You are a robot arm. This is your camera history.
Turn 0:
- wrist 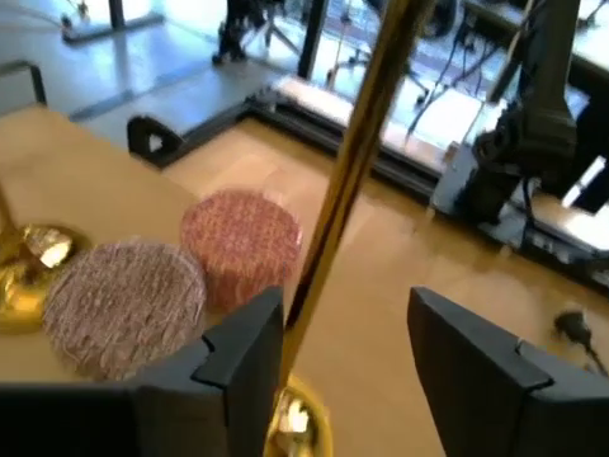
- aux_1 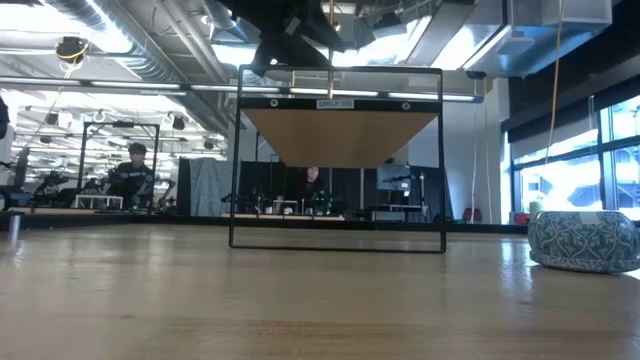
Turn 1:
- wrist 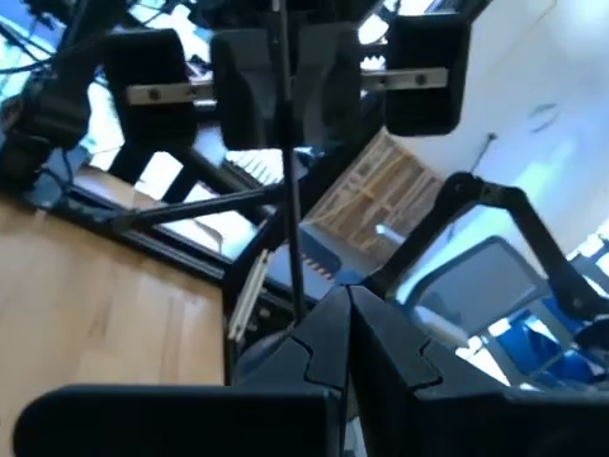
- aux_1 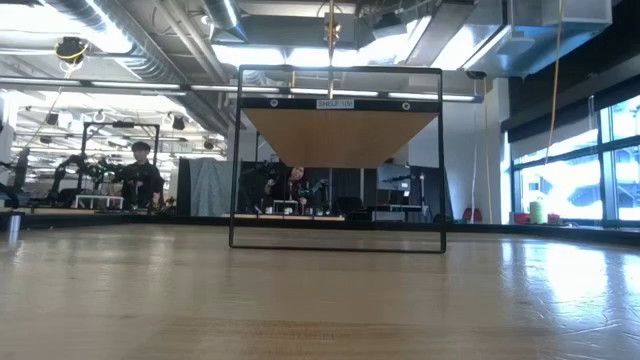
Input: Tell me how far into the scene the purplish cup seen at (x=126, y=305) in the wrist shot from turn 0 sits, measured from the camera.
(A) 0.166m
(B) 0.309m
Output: A
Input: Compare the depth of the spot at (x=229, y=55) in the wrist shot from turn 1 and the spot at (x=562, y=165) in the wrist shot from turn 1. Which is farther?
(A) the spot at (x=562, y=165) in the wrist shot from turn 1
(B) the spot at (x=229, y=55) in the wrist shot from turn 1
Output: A
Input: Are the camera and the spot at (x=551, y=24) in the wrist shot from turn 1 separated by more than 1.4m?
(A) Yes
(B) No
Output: A
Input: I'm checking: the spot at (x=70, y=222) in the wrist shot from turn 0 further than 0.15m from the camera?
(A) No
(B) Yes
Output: B
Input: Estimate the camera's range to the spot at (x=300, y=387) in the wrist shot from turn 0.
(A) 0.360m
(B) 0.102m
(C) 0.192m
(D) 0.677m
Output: C
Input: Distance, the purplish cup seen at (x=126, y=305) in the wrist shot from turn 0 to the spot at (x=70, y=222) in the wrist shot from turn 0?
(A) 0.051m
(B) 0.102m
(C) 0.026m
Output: B
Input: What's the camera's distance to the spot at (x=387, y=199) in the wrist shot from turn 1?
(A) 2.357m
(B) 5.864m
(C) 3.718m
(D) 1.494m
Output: C
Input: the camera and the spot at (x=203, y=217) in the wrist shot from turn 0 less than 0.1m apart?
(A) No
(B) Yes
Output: A
